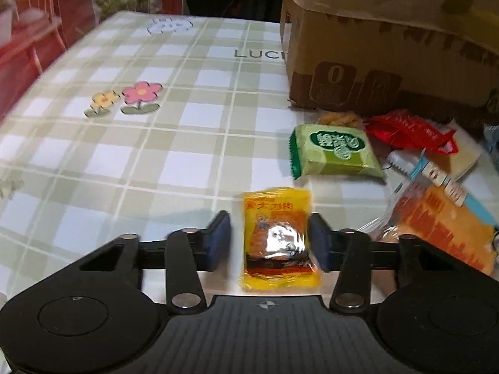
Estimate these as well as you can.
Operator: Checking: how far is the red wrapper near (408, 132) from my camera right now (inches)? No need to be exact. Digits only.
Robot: 9
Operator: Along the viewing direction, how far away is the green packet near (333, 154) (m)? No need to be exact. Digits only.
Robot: 0.20
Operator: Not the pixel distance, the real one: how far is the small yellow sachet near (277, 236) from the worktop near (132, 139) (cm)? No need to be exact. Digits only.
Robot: 14
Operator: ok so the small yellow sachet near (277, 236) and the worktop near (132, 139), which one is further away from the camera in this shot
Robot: worktop
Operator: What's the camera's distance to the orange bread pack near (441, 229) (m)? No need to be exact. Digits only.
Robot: 0.14
